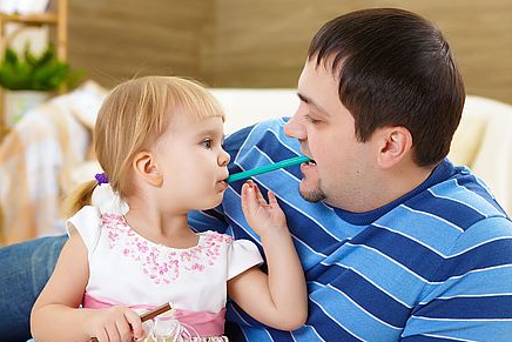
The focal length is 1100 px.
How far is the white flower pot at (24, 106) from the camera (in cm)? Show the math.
Opposite edges: (4, 96), (49, 96)
Actual span ≈ 18.6 cm
Apparent span = 49 - 4 = 45 px
Depth = focal length × actual span / apparent span = 1100 × 18.6 / 45 = 454.7 cm
